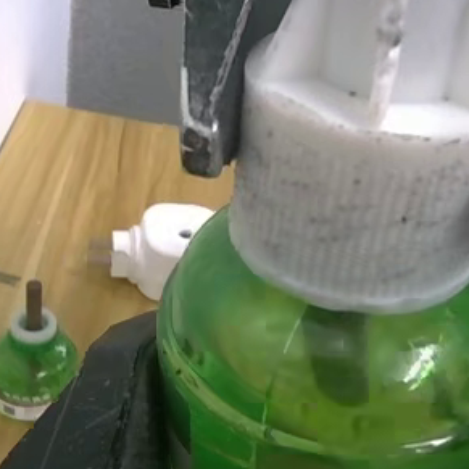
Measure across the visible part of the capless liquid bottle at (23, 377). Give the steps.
Actual span ≈ 5.4 cm
Opposite edges: (2, 415), (56, 319)
Span in the image = √((56 − 2)² + (415 − 319)²) = 110 px
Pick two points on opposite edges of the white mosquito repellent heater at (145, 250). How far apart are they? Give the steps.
Actual span ≈ 5.5 cm
Opposite edges: (127, 280), (175, 203)
Span in the image = √((175 − 127)² + (280 − 203)²) = 91 px
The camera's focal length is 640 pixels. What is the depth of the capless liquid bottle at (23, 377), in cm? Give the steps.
Depth = focal length × actual span ÷ span in the image = 640 × 5.4 ÷ 110 = 31.4 cm
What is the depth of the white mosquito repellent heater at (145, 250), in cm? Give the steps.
Depth = focal length × actual span ÷ span in the image = 640 × 5.5 ÷ 91 = 38.7 cm
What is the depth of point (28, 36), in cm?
47.8
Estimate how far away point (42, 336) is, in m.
0.288
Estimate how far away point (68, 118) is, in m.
0.524
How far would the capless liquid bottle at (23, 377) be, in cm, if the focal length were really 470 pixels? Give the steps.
Depth = focal length × actual span ÷ span in the image = 470 × 5.4 ÷ 110 = 23.1 cm
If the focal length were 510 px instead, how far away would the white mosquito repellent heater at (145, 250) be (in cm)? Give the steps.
Depth = focal length × actual span ÷ span in the image = 510 × 5.5 ÷ 91 = 30.8 cm
